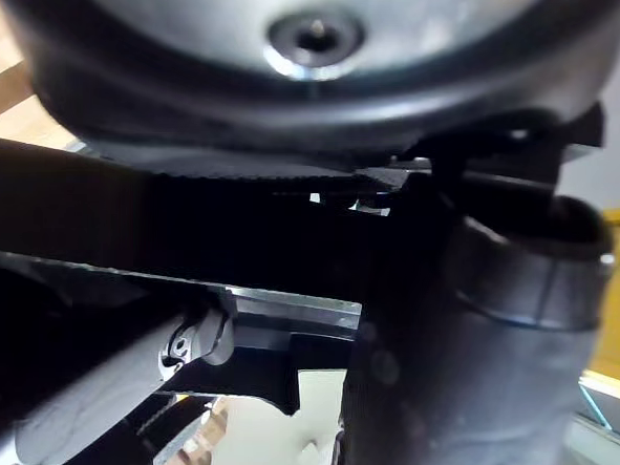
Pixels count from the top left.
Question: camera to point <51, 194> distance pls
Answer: I'd say 10 centimetres.

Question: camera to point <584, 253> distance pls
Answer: I'd say 5 centimetres.

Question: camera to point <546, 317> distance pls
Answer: I'd say 5 centimetres.

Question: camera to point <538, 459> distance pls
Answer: I'd say 6 centimetres.

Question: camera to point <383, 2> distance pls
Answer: I'd say 4 centimetres.

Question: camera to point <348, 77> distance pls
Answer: I'd say 5 centimetres.

